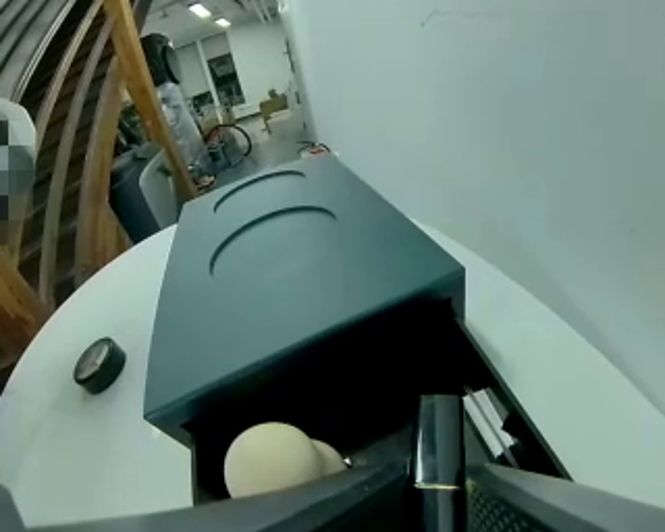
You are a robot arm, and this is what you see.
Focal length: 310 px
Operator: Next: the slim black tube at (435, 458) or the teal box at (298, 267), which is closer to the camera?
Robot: The slim black tube
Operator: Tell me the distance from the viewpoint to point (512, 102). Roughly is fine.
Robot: 7 inches
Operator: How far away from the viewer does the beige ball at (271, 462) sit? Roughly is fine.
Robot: 4 inches
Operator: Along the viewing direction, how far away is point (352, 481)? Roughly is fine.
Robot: 3 inches
